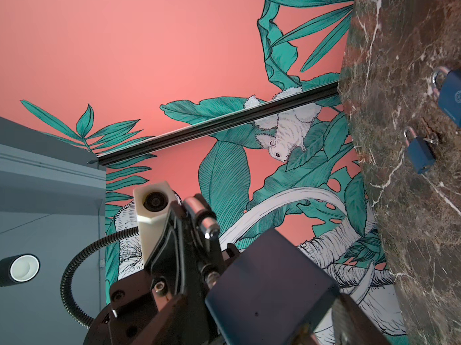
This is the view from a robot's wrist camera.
If I want to set a napkin beside the larger blue lock near [458, 99] on the side facing the blue padlock near [270, 291], which side of the larger blue lock near [458, 99] is that in the image, right or left?
Left
Shifting my gaze from the blue padlock near [270, 291] to the larger blue lock near [458, 99] in this shot, do my eyes move right or left?
Right
Someone directly in front of the camera, looking back at it, wants to face the smaller blue lock near [420, 154]. Should they turn left or right?
Left
If a photographer sorted just the blue padlock near [270, 291] and the larger blue lock near [458, 99] into near and far layers, would the larger blue lock near [458, 99] go in the background or the foreground?
The background
